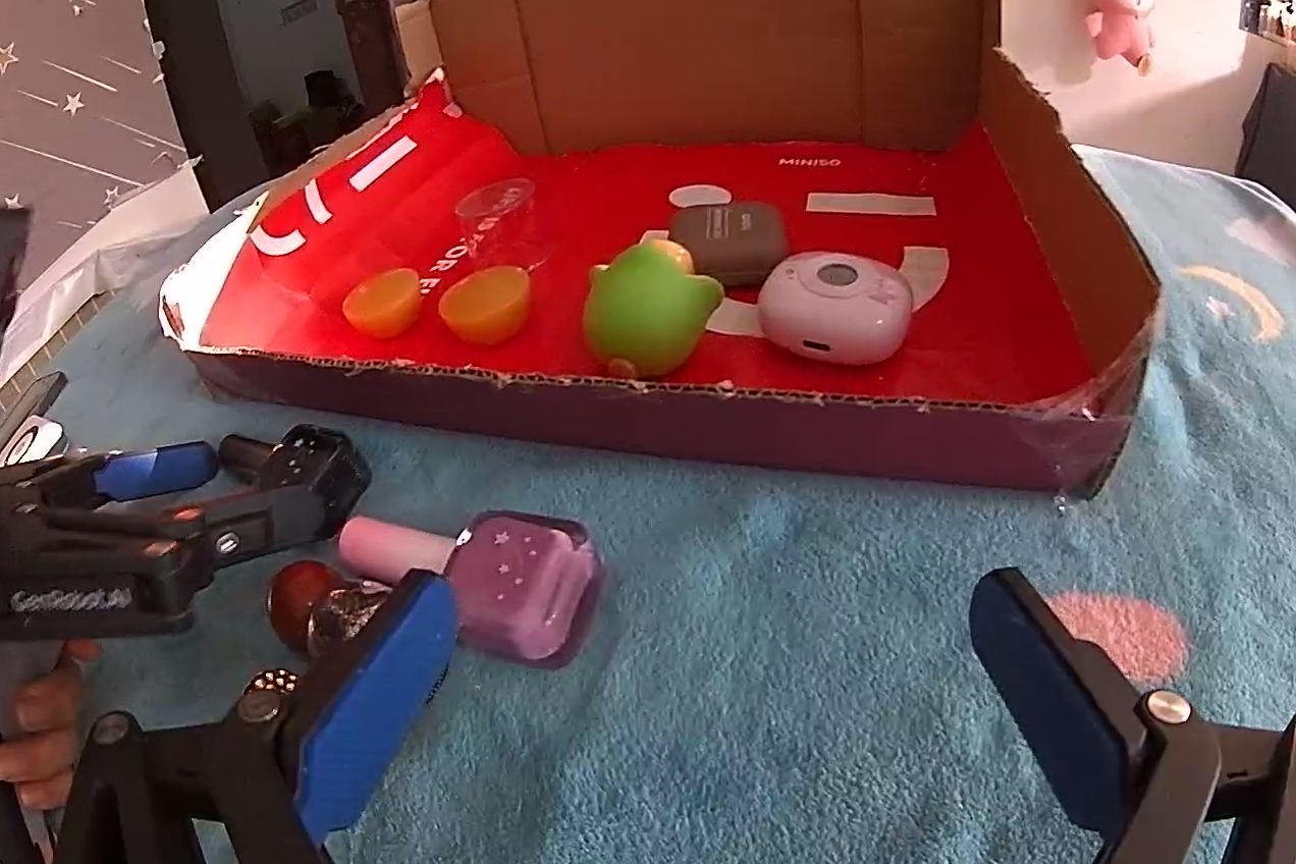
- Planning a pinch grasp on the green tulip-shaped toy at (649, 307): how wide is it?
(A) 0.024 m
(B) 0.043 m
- (B)
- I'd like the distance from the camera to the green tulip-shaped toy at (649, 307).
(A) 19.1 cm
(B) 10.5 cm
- (A)
